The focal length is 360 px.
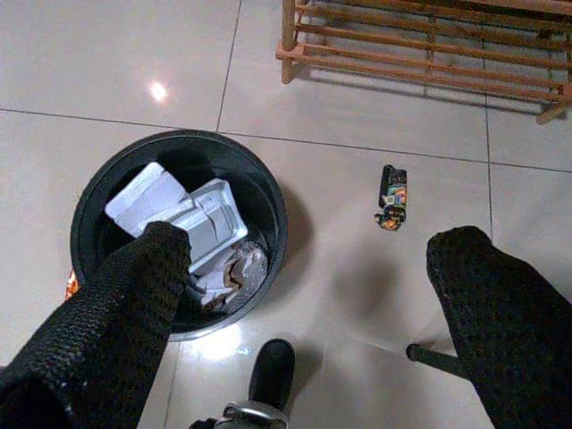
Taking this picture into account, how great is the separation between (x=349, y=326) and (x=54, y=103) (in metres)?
0.727

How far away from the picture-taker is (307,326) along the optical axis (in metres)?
0.624

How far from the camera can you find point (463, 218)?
2.179ft

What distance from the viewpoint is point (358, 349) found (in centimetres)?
61.5

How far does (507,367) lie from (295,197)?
615 millimetres

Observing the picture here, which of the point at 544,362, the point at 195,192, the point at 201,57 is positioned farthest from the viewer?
the point at 201,57

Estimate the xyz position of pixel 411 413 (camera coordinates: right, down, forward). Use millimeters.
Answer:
(210, 336, 588)

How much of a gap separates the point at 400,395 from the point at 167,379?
0.393 meters

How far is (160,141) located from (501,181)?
2.029 feet

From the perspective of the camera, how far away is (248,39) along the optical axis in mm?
765

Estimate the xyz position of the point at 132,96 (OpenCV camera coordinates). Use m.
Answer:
(-0.312, -0.233, 0.736)

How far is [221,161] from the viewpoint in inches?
19.67

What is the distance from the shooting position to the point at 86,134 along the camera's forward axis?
71.4cm

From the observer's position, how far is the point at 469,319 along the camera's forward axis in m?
0.079

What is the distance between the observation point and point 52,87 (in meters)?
0.742

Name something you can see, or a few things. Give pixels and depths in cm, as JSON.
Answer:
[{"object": "small dark wrapper", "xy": [391, 197], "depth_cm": 66.7}]

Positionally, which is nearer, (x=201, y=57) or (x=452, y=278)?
(x=452, y=278)

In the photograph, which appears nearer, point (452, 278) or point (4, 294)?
point (452, 278)
